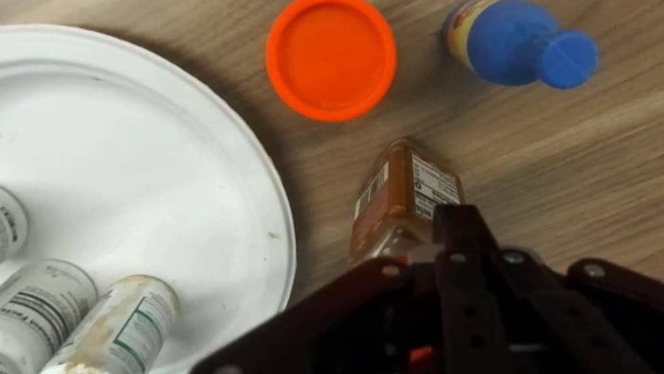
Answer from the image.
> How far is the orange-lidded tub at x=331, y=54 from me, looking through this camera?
19.3 cm
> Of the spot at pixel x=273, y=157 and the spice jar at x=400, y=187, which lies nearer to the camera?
the spice jar at x=400, y=187
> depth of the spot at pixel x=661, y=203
26.8 cm
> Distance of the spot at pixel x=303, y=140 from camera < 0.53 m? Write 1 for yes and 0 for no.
1
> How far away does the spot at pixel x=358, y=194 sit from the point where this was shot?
26.8 cm
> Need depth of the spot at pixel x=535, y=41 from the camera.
14.8 cm
